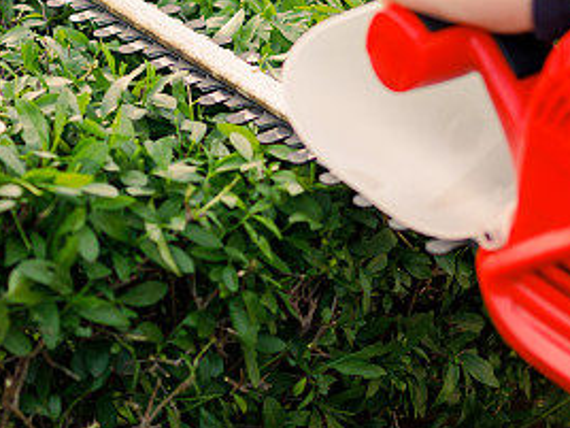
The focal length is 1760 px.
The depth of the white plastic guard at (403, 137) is 92.1 centimeters.
